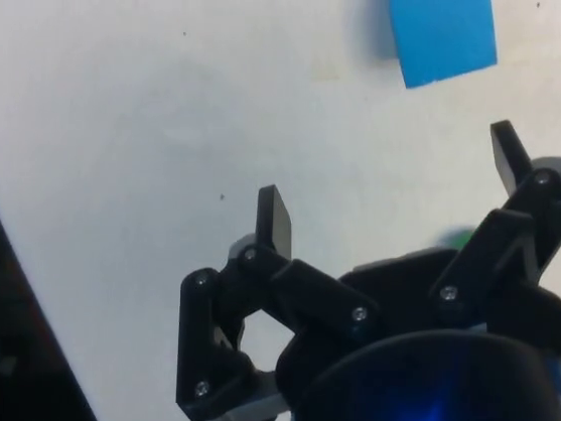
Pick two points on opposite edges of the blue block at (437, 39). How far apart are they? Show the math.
Real size ≈ 4.9 cm
Edge pixels: (397, 44), (493, 33)
Apparent size = √((493 − 397)² + (44 − 33)²) = 97 px
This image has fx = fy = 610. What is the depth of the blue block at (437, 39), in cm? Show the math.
Depth = focal length × real size / apparent size = 610 × 4.9 / 97 = 30.8 cm
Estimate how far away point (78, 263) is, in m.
0.479
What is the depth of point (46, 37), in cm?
37.9
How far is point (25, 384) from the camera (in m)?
1.703
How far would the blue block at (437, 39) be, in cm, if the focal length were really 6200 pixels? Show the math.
Depth = focal length × real size / apparent size = 6200 × 4.9 / 97 = 313.2 cm
